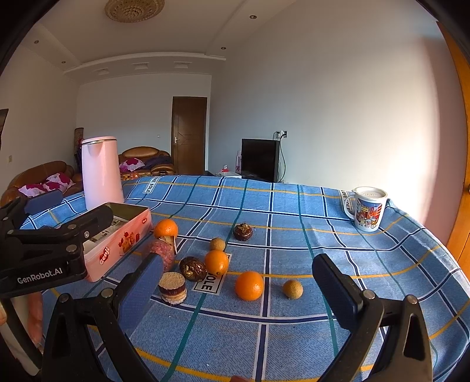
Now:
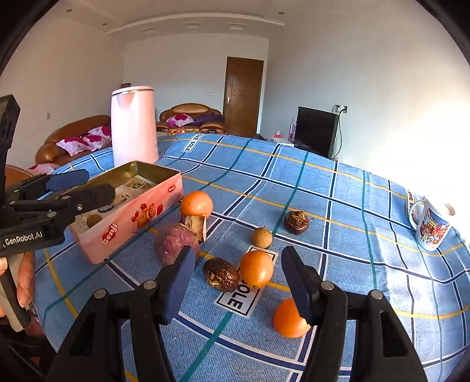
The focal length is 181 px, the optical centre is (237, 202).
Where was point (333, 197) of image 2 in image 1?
[273, 210]
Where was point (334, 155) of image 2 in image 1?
[280, 178]
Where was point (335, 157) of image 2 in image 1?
[281, 180]
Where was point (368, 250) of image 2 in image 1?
[306, 241]
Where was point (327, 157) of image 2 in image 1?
[271, 180]
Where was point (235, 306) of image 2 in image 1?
[207, 289]
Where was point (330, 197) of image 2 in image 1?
[269, 211]
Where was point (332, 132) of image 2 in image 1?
[275, 158]
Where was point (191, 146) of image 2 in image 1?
[150, 188]
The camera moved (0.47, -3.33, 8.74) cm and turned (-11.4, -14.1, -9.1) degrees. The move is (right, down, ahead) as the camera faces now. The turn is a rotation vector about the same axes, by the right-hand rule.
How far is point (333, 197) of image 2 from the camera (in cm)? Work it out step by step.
In image 1: (273, 210)
Lens distortion: too large to triangulate
Estimated depth ~ 34.1 cm
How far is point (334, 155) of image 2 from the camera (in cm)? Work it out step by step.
In image 1: (280, 178)
Lens distortion: too large to triangulate
Estimated depth ~ 153.0 cm
